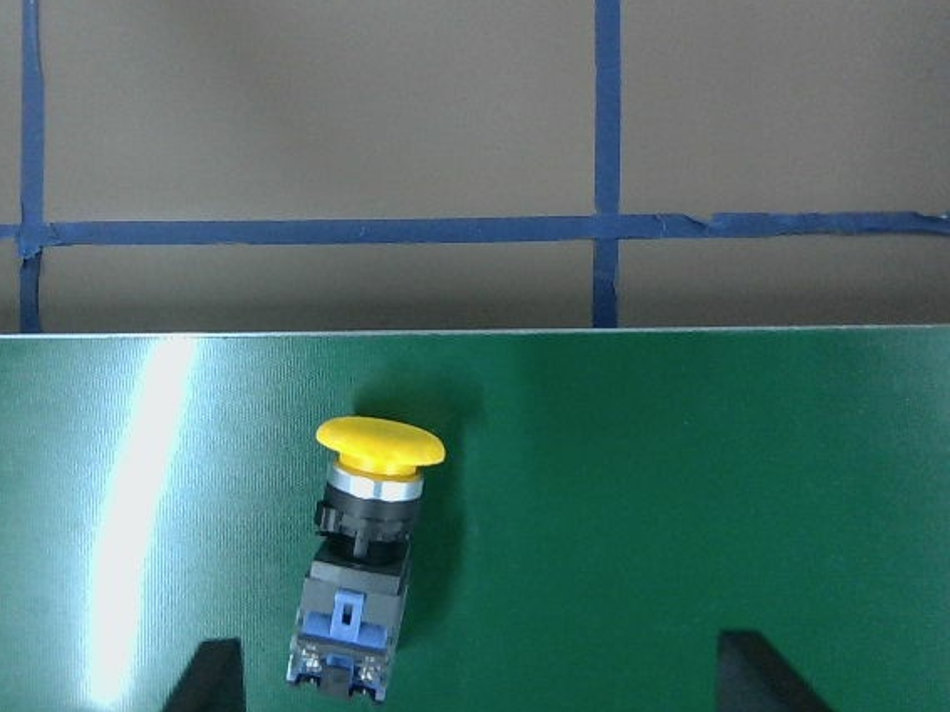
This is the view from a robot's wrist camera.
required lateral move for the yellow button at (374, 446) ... Left.
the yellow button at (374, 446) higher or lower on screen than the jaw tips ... Higher.
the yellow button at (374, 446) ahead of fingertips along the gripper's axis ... 3.0 inches.
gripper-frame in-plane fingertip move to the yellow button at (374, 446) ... Left by 1.0 inches / up by 1.0 inches.
